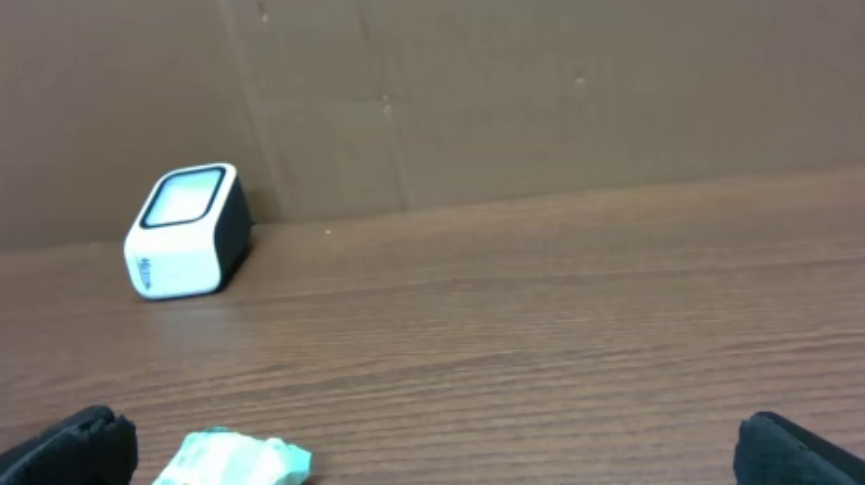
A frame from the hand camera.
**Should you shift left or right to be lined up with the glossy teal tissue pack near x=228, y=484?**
left

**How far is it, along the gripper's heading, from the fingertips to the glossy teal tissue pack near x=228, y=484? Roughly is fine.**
0.15 m

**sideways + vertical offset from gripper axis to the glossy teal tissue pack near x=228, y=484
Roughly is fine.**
left: 0.11 m, down: 0.18 m

